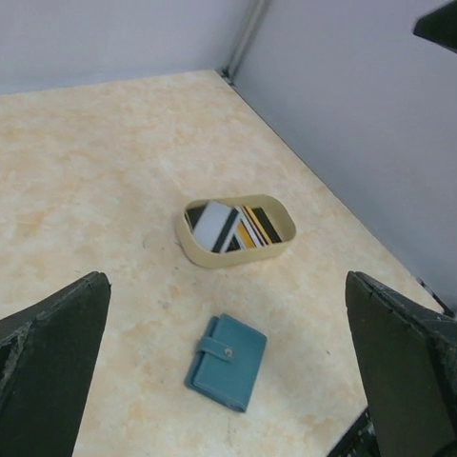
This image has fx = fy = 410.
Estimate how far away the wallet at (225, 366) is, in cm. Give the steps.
True size: about 10.4 cm
Opposite edges: (214, 399), (240, 323)
Size in the image = sqrt((240 - 214)^2 + (399 - 323)^2) = 80 px
Distance = focal length * true size / size in the image = 410 * 10.4 / 80 = 53.3 cm
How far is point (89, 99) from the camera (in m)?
0.726
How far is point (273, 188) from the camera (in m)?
0.772
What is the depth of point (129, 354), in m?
0.483
